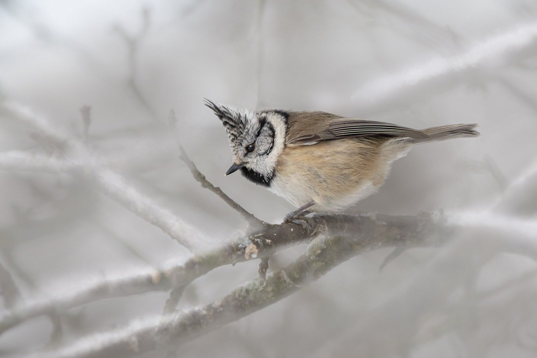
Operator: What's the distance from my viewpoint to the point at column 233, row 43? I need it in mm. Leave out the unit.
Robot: 294
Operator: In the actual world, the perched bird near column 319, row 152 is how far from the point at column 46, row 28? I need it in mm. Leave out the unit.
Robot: 142
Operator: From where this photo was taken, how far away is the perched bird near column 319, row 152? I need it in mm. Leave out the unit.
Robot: 249
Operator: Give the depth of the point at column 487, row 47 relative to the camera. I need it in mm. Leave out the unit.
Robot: 281
